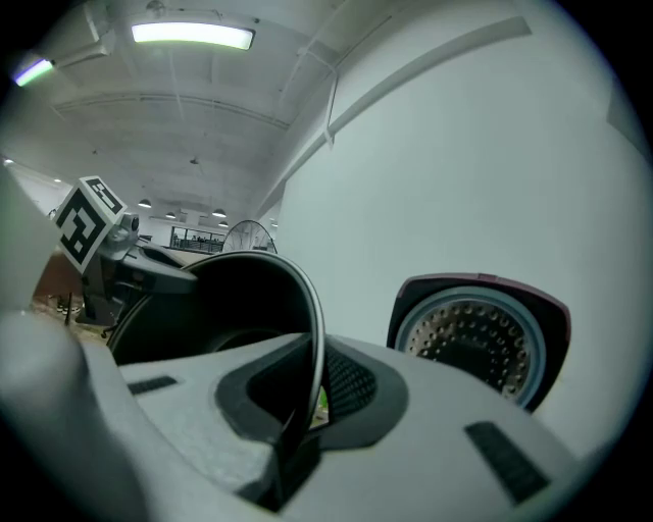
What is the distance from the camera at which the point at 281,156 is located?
2130 mm

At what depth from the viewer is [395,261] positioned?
46.7 cm

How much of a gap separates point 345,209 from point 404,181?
315mm

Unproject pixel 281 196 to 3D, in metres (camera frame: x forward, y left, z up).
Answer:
(2.411, 0.648, 1.060)

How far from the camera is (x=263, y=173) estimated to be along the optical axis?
3530 mm

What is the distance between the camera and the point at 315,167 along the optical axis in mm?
1100

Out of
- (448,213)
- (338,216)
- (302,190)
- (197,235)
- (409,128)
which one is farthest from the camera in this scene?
(197,235)

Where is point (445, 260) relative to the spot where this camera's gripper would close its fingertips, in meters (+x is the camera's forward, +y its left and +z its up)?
(0.228, -0.331, 0.052)

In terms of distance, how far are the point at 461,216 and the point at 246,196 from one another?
215.75 inches

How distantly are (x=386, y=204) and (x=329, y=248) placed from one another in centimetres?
36.9

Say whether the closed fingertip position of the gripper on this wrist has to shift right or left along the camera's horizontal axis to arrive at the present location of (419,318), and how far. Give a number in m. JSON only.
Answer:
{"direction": "right", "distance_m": 0.164}

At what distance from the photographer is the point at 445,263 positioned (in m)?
0.333

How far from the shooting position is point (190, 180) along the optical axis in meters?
3.561

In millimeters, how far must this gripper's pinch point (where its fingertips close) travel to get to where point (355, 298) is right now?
517

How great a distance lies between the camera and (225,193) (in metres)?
4.344

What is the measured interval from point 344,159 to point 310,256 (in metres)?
0.611

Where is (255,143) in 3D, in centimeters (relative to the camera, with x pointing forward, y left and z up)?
(255.0, 130.8, 237.2)

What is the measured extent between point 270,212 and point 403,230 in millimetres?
3493

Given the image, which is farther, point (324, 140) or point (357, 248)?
point (324, 140)

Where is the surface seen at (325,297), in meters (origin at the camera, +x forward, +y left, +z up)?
(0.758, -0.029, -0.187)

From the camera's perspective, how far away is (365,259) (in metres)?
0.576

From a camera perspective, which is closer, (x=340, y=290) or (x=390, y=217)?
(x=390, y=217)

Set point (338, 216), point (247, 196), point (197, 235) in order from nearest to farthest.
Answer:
point (338, 216)
point (247, 196)
point (197, 235)

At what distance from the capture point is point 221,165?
3186 millimetres

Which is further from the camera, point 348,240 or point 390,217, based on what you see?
point 348,240

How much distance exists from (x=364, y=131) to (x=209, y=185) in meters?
5.115

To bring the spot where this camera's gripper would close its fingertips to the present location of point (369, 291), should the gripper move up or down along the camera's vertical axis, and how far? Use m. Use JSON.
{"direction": "down", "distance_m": 0.060}
